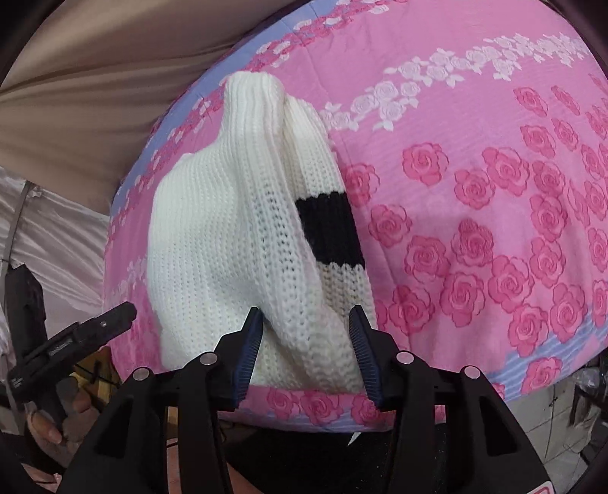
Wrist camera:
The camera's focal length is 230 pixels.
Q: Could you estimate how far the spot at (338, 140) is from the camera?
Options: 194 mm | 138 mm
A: 194 mm
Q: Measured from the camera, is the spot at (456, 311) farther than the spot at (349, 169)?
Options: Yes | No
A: No
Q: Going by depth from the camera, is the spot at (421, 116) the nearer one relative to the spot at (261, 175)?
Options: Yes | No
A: No
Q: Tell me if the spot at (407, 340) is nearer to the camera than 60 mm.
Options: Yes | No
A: No
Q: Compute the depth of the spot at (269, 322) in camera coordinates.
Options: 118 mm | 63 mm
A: 118 mm
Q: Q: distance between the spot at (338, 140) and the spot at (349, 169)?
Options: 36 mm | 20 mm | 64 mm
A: 36 mm
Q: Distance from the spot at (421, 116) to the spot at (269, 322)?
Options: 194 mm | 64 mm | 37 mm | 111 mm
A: 194 mm
